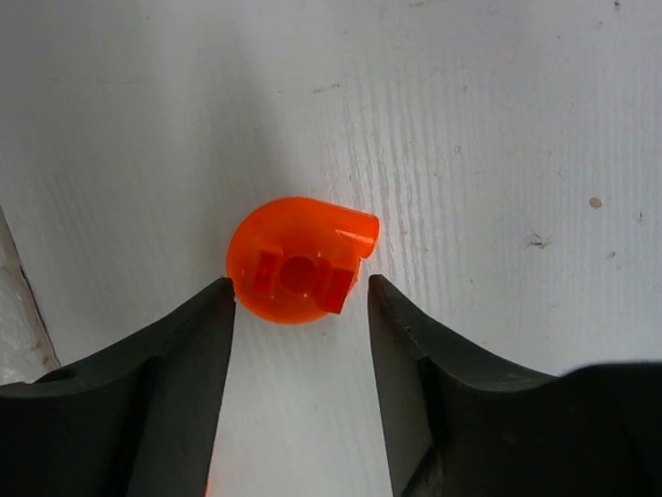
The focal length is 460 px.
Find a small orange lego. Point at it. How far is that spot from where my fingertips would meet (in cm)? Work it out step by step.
Where the fingertips would meet: pixel (300, 287), depth: about 14.9 cm
Small orange lego: pixel (295, 253), depth: about 14.6 cm
Ahead = object depth - fingertip depth = 14.6 - 14.9 = -0.3 cm
Right of the fingertips: about -0.2 cm
Down from the fingertips: about -1.1 cm
Distance = sqrt(ahead^2 + right^2 + down^2) = sqrt((-0.3)^2 + (-0.2)^2 + (-1.1)^2) = 1.2 cm
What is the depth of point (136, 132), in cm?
14.4
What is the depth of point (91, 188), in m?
0.146
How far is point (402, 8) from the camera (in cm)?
14.7
